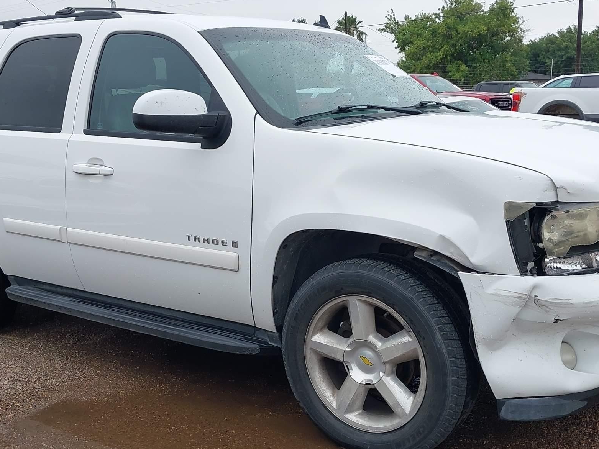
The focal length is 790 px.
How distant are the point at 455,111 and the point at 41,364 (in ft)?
9.16

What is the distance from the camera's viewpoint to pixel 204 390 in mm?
4164

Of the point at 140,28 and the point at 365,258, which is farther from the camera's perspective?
the point at 140,28

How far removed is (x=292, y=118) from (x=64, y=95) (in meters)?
1.50

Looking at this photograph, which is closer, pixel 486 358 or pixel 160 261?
pixel 486 358

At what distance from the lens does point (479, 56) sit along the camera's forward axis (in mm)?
52894

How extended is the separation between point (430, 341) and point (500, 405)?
364mm

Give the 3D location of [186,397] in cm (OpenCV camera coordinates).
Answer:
(-59, 90, 409)

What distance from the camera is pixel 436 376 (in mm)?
3025

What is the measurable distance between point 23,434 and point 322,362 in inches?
57.9

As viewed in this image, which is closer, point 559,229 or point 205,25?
point 559,229

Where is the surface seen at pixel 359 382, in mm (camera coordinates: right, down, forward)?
(250, 661, 3291)

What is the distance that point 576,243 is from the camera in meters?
2.86

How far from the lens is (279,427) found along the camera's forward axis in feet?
12.0

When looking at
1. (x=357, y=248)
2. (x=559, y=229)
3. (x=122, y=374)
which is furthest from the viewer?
(x=122, y=374)

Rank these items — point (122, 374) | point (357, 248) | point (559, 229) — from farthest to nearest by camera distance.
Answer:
point (122, 374), point (357, 248), point (559, 229)

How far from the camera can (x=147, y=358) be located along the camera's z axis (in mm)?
4691

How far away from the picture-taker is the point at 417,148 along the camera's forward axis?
3078 mm

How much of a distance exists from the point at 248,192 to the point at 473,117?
118 cm

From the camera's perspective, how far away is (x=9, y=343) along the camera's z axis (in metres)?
5.04

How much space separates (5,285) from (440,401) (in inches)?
123

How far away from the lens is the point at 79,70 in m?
4.28

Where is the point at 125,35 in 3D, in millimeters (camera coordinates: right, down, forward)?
(-922, -1002, 4179)
